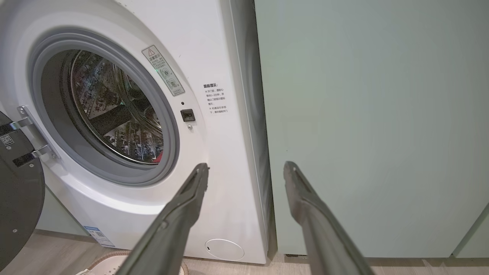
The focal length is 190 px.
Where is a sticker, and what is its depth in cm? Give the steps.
Position in the image: (151, 54)
Endpoints: (147, 48), (180, 93)
Span in pixels = √((180 - 147)² + (93 - 48)²) = 56 px
Real span ≈ 8.4 cm
Depth = focal length · real span / span in pixels = 190 · 8.4 / 56 = 28.5 cm
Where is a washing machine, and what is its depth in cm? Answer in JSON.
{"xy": [131, 75], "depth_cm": 30.8}
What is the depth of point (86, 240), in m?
0.737
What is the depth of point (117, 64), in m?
0.305
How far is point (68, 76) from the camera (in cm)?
41.7
